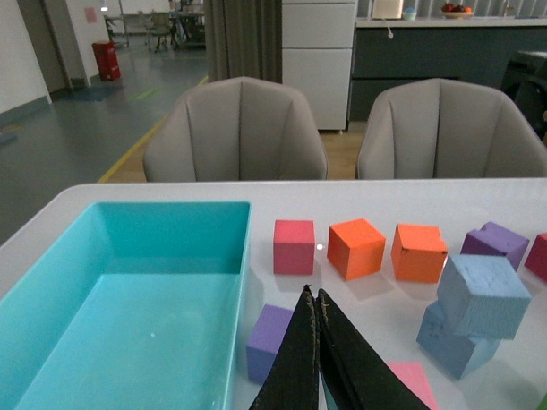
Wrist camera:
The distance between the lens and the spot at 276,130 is 957 millimeters.
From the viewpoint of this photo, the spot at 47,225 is 660 millimeters away.
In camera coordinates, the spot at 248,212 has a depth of 523 millimeters.
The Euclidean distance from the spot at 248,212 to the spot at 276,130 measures 484 millimeters.
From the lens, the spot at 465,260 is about 371 millimeters away.
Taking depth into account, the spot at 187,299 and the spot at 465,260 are 350 millimeters apart.
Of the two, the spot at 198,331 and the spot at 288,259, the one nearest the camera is the spot at 198,331.
